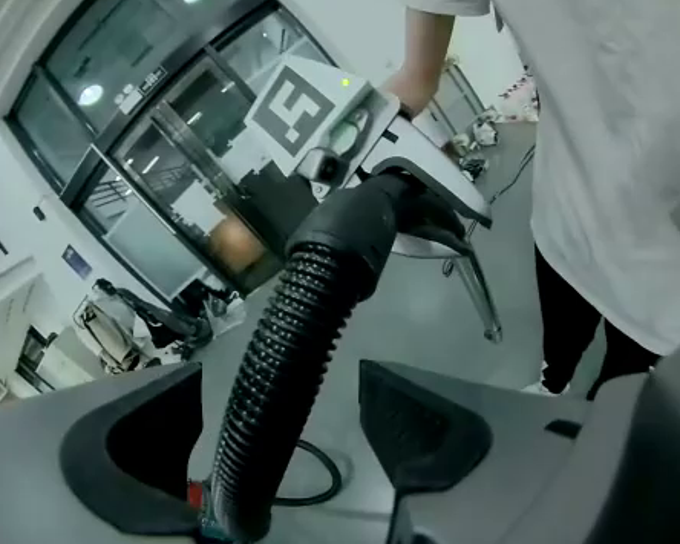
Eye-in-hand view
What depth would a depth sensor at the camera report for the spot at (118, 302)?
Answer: 1.98 m
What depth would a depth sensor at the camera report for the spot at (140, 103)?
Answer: 1.50 m
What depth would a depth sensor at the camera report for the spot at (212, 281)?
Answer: 2.90 m
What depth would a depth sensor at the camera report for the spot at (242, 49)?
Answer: 1.70 m
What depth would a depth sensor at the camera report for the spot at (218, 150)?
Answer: 2.11 m
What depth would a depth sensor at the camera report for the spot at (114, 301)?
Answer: 1.93 m
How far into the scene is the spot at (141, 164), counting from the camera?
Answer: 1.87 m
